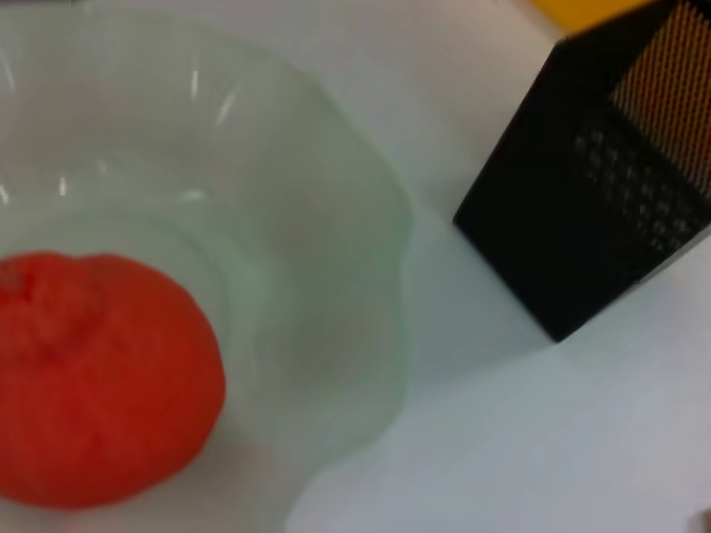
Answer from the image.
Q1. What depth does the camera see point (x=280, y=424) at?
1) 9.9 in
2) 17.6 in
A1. 1

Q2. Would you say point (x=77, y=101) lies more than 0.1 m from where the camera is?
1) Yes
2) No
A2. 1

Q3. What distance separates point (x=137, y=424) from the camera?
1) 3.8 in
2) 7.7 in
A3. 2

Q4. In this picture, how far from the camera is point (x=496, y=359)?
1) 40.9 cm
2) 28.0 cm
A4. 2

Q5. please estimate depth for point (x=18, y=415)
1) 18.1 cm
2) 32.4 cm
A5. 1

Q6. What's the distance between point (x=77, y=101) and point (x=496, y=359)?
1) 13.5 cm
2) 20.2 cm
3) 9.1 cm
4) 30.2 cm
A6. 2

